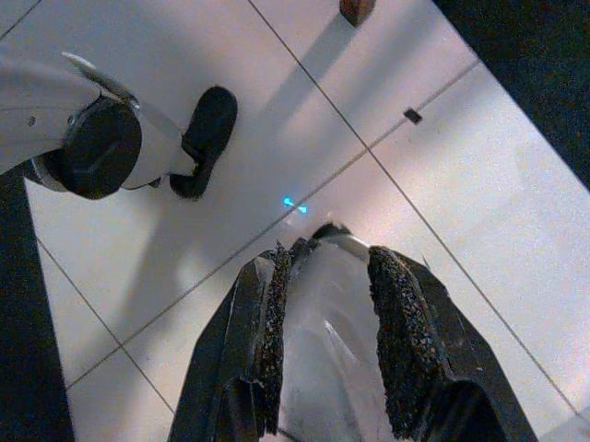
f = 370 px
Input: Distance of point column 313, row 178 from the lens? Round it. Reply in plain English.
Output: The depth is 62 centimetres.
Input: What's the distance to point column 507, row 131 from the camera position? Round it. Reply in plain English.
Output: Somewhere near 59 centimetres.
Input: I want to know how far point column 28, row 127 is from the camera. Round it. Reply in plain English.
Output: Close to 23 centimetres.
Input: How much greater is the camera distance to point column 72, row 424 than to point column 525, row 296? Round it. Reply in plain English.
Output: 15 centimetres farther.
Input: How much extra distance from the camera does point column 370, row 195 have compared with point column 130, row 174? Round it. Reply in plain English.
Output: 25 centimetres.
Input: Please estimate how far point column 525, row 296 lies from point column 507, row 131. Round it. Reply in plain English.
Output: Just about 27 centimetres.
